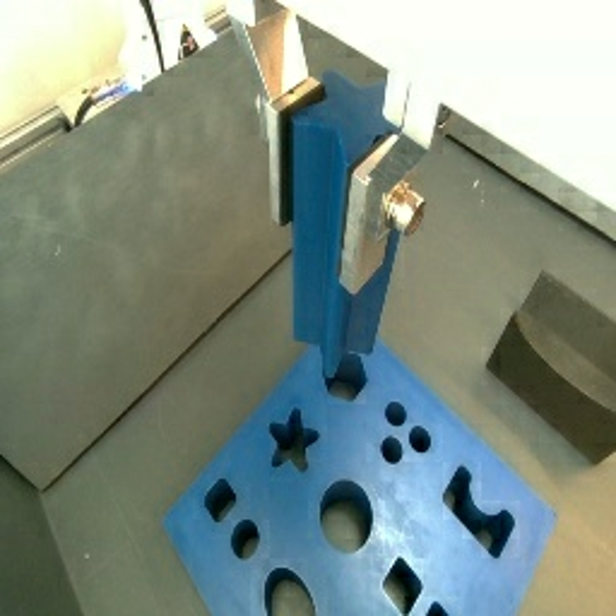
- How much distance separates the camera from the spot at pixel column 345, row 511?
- Roughly 13.8 inches
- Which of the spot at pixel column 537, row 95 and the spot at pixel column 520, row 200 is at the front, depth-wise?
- The spot at pixel column 537, row 95
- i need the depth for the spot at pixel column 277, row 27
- Roughly 4.9 inches
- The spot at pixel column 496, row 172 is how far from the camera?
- Roughly 21.9 inches
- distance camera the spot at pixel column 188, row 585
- Roughly 13.1 inches
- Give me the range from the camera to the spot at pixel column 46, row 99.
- Roughly 26.7 inches
